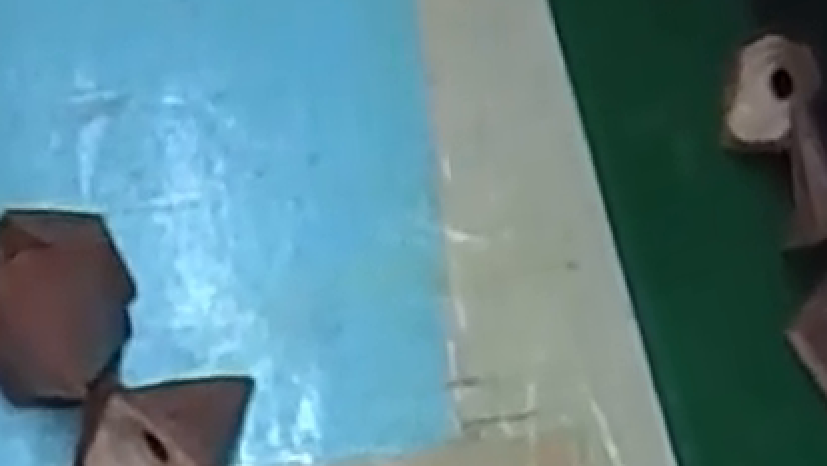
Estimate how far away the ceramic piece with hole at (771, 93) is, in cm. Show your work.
Edges: (770, 32), (770, 152)
Actual size ~ 5.7 cm
Size in the image = 152 - 32 = 120 px
Focal length ~ 1470 px
Depth = focal length * actual size / size in the image = 1470 * 5.7 / 120 = 69.8 cm
